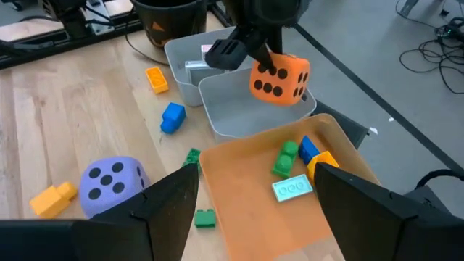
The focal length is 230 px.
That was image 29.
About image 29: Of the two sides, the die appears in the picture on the left.
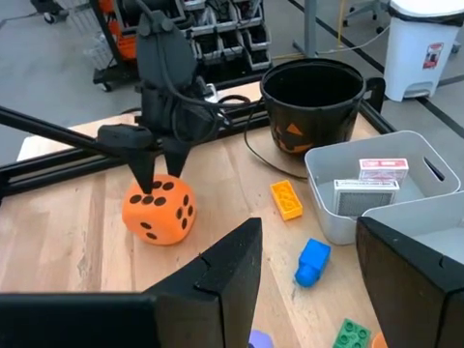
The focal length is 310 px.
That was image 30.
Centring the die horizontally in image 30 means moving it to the right.
